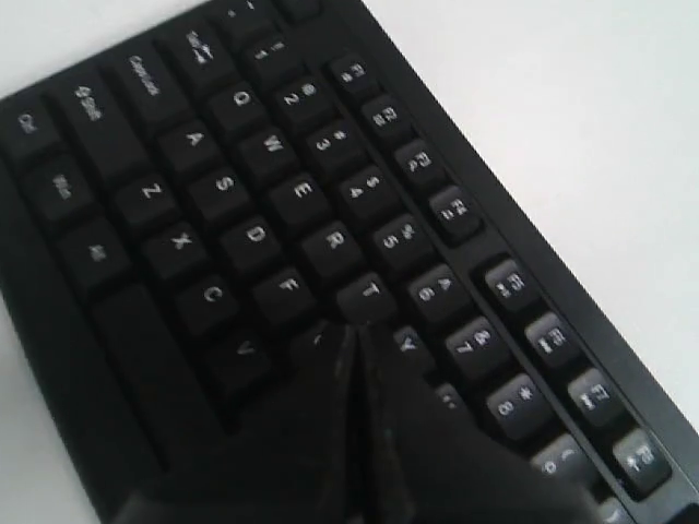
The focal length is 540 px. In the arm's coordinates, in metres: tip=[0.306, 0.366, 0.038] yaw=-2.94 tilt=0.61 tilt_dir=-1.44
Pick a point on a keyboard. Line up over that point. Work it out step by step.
Keyboard: at (246, 177)
Going straight down, the gripper lands at: (347, 388)
Offset right in the picture ~ -0.031 m
Offset up in the picture ~ 0.062 m
Picture right, in the arm's axes = (cos(yaw), sin(yaw)) = (cos(-2.94), sin(-2.94)) = (-0.980, -0.200)
Picture up, in the arm's axes = (-sin(yaw), cos(yaw)) = (0.200, -0.980)
Move = offset right * picture right + offset up * picture up = -0.031 * (-0.980, -0.200) + 0.062 * (0.200, -0.980) = (0.043, -0.055) m
Goal = tip + move = (0.306, 0.366) + (0.043, -0.055) = (0.349, 0.311) m
Distance to move = sqrt(0.043**2 + (-0.055)**2) = 0.070 m
Lined up before moving (within 0.02 m)? 0.070 >= 0.02, so no
